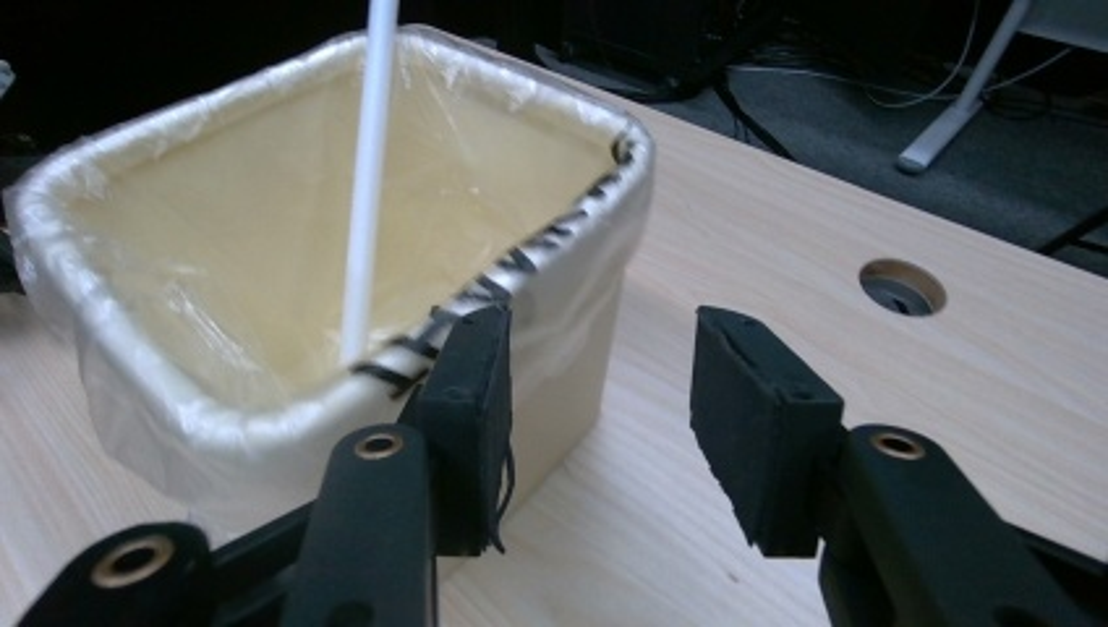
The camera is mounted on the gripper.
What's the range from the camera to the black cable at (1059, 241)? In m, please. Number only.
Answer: 1.058
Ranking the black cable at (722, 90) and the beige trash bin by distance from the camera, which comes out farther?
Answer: black cable
